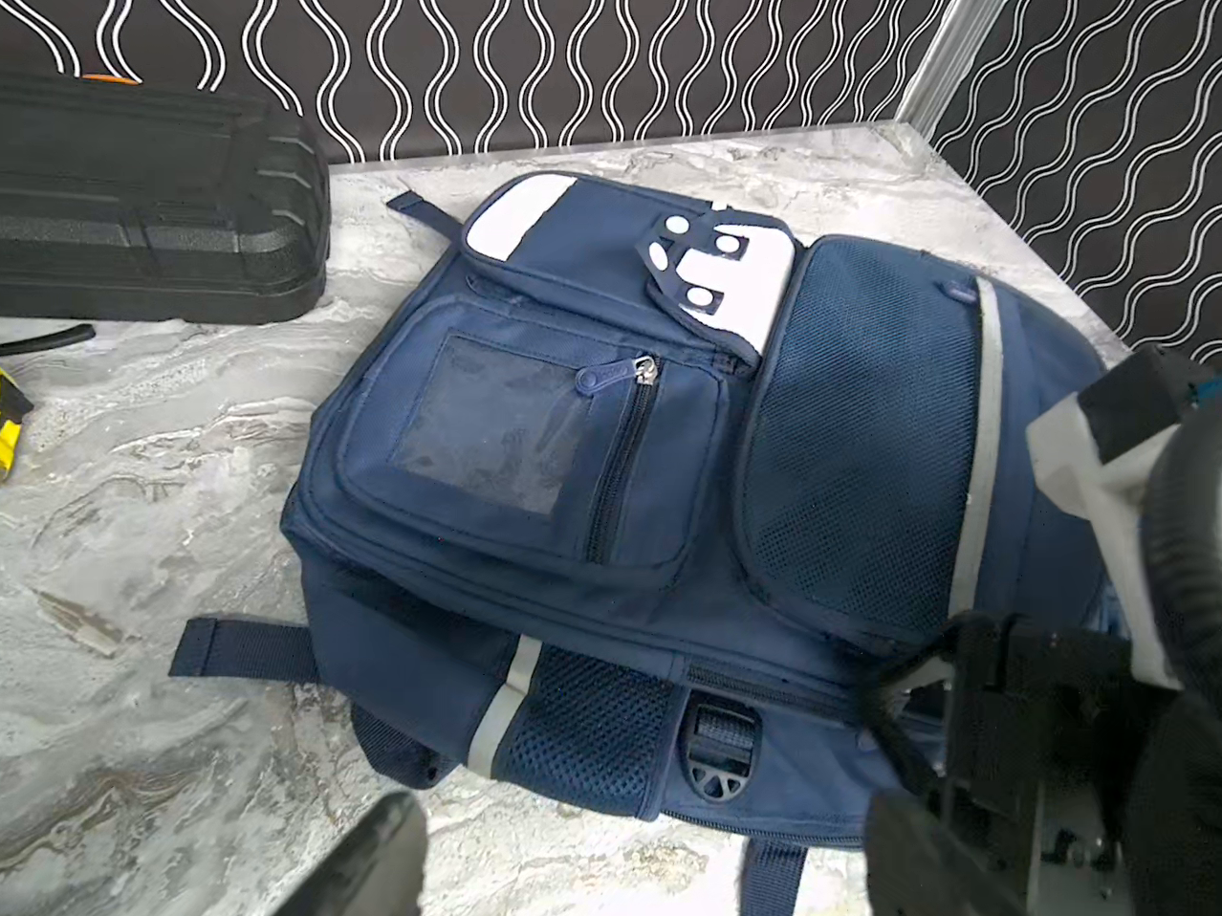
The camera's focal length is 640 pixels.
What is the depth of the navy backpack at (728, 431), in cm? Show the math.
True size ≈ 32.5 cm
Opposite edges: (477, 771), (870, 240)
Size in pixels = sqrt((870 - 477)^2 + (771 - 240)^2) = 661 px
Distance from the camera = focal length * true size / size in pixels = 640 * 32.5 / 661 = 31.5 cm
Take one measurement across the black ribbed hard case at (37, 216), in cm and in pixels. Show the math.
True size ≈ 13.9 cm
Opposite edges: (34, 316), (42, 76)
Size in pixels = sqrt((42 - 34)^2 + (316 - 76)^2) = 240 px
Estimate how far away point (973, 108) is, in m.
0.746
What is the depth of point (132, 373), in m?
0.370
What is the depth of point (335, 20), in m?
0.452
